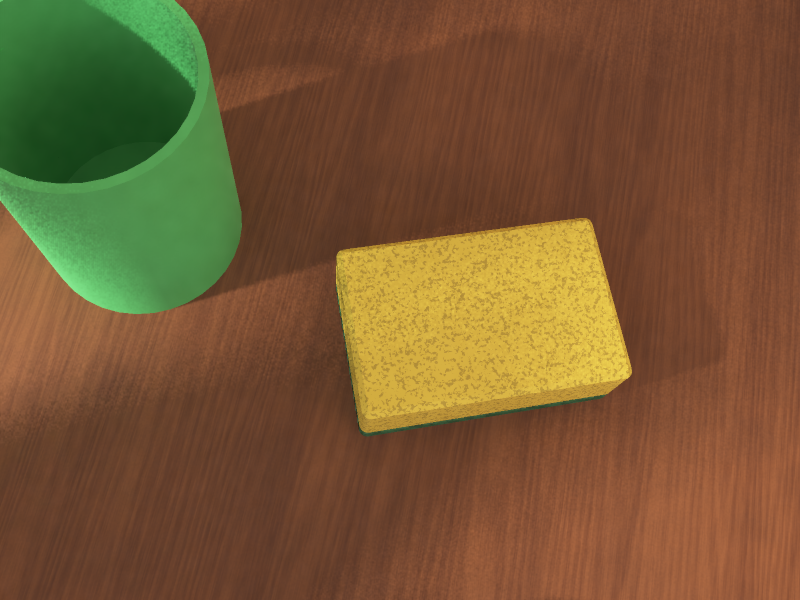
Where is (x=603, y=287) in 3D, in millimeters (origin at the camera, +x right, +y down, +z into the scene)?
(70, -4, 299)

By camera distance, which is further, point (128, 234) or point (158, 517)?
point (158, 517)

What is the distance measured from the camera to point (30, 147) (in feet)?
0.960

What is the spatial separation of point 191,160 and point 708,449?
8.16 inches

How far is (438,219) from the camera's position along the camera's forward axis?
13.32 inches

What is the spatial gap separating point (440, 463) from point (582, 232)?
0.313 feet

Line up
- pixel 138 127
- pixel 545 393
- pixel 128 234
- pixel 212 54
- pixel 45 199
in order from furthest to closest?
pixel 212 54 > pixel 138 127 > pixel 545 393 > pixel 128 234 > pixel 45 199

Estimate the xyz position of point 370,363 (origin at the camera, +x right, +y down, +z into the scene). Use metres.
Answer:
(-0.010, 0.021, 0.283)

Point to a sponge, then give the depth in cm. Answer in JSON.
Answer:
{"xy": [478, 325], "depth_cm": 29.0}

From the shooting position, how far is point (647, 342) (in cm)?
32.8

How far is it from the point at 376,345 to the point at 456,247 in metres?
0.045

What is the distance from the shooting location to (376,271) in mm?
294

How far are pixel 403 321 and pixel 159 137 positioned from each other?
124 mm

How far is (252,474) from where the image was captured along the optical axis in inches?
11.81

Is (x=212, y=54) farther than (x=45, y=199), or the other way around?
(x=212, y=54)

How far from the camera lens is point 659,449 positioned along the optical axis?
0.314 m

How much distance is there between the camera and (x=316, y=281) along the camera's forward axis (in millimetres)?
326

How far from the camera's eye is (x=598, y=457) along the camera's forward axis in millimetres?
312
